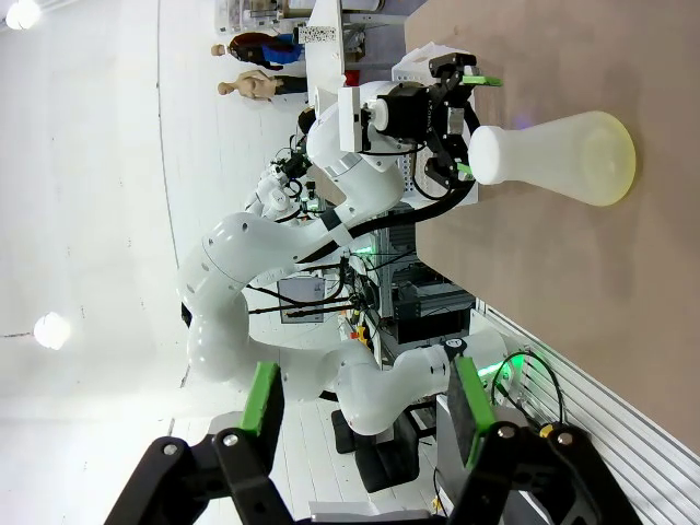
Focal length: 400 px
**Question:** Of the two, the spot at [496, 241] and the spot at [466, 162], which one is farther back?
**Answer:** The spot at [496, 241].

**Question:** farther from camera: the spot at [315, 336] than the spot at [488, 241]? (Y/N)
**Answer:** Y.

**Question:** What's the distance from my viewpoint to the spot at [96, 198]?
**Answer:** ~3.85 metres.

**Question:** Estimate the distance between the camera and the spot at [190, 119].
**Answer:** ~4.02 metres.

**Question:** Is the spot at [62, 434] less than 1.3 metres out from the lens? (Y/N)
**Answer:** N.

